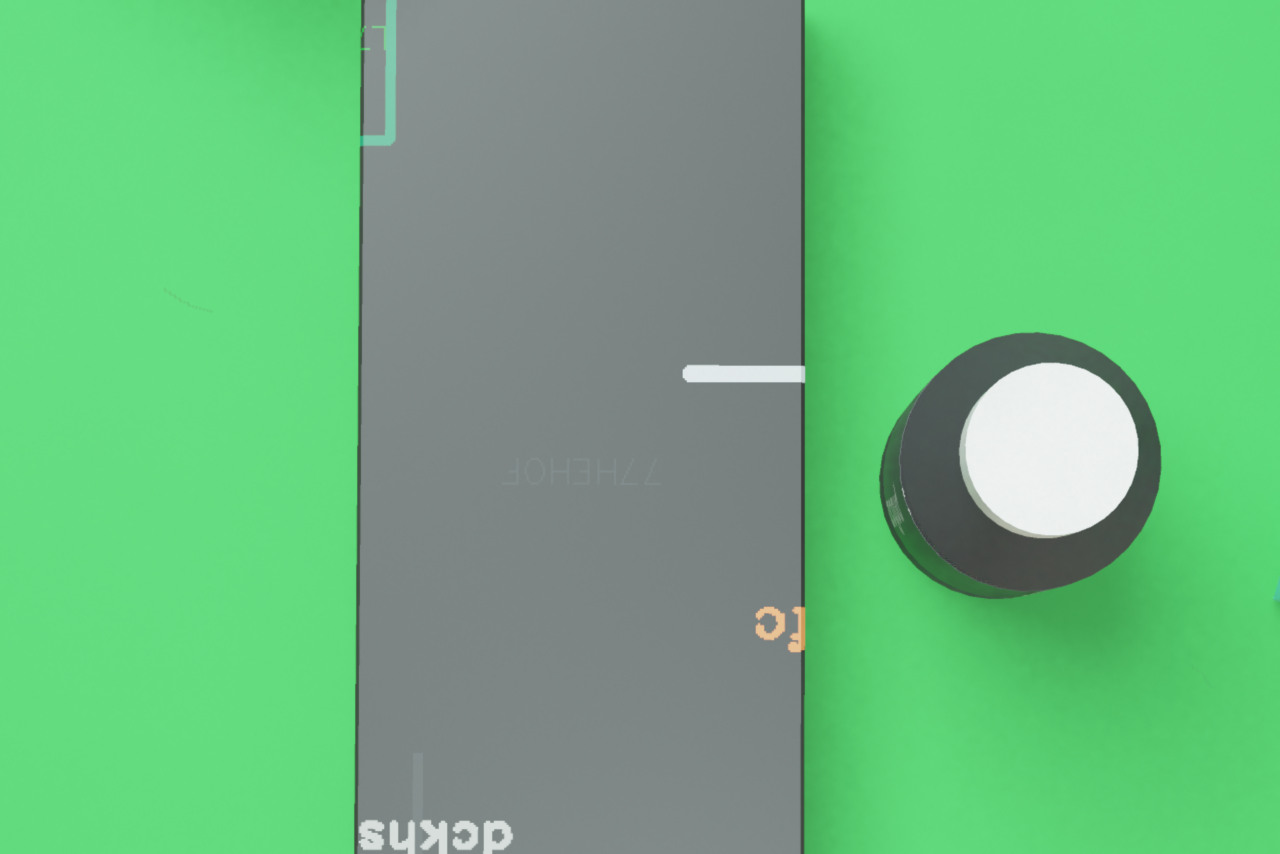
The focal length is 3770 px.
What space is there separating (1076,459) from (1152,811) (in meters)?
0.13

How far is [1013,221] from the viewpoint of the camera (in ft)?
2.51

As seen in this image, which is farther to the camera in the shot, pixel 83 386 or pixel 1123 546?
pixel 83 386

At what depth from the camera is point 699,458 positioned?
2.378ft

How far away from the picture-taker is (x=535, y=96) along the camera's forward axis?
0.73m

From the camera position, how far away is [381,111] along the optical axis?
72.9cm

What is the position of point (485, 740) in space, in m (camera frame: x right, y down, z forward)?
(-0.030, 0.060, 0.721)

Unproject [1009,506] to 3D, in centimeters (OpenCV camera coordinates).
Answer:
(6.4, 1.4, 65.5)

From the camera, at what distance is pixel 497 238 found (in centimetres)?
72.8

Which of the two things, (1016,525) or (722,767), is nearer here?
(1016,525)

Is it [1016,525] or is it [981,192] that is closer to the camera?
[1016,525]

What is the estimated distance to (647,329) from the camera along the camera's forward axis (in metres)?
0.73

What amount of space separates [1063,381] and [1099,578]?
112 mm

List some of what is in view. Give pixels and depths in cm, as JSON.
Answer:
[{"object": "bottle", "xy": [1021, 467], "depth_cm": 65.5}]

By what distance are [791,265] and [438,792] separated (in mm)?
122

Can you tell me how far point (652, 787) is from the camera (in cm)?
72.0

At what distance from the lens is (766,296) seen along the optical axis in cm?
72.7

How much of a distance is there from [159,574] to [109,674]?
0.02 meters
